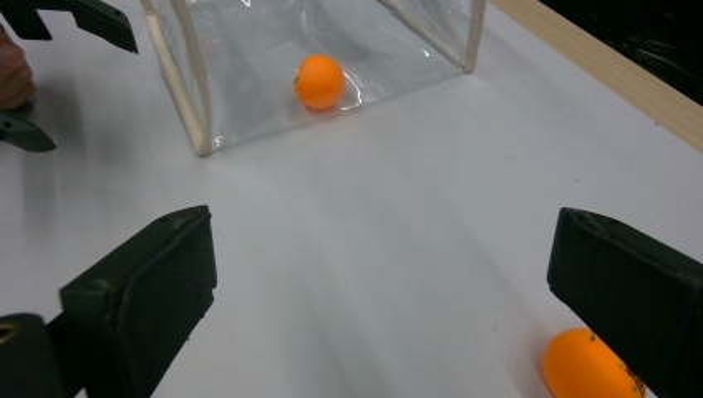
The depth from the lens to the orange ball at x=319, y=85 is 0.262 m.
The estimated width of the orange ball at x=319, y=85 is 0.037 m.
